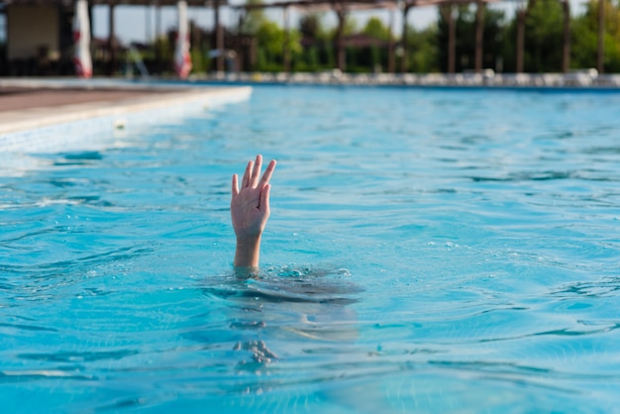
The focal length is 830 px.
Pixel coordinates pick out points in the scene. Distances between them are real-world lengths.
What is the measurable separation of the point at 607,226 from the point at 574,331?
2.25m

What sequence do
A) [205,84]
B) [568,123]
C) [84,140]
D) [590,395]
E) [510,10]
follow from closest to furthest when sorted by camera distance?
[590,395], [84,140], [568,123], [205,84], [510,10]

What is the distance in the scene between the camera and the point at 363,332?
122 inches

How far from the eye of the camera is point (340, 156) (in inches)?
347

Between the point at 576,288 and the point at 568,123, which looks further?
the point at 568,123

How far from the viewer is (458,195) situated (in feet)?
21.0

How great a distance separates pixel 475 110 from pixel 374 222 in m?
10.9

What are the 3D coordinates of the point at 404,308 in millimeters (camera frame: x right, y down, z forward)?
(394, 423, 3457)

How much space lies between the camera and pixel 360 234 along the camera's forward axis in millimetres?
5078

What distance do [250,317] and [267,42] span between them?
51887 millimetres

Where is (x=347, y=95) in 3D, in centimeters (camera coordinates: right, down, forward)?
(94, -281, 2091)

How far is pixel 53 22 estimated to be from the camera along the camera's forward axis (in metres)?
29.3

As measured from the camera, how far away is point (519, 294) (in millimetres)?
3711

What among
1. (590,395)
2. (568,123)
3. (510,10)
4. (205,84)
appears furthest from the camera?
(510,10)

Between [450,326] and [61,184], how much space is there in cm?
430

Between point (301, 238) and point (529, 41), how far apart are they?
2736 cm

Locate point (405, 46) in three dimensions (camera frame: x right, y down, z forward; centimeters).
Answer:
(311, -523, 2700)

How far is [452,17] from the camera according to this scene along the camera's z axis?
2538 centimetres

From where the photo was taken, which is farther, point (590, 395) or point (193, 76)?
point (193, 76)

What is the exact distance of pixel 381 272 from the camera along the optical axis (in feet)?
13.5

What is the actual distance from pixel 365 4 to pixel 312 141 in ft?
56.0

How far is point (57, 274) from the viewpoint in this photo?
4.02 metres

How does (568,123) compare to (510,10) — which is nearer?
(568,123)
